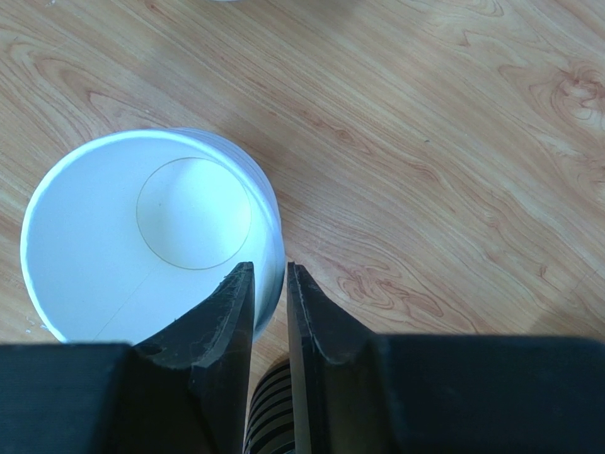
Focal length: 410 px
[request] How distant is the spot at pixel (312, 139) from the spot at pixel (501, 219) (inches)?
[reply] 5.7 in.
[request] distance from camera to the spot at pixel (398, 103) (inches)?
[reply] 10.7 in.
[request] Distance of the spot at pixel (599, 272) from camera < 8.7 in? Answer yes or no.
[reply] No.
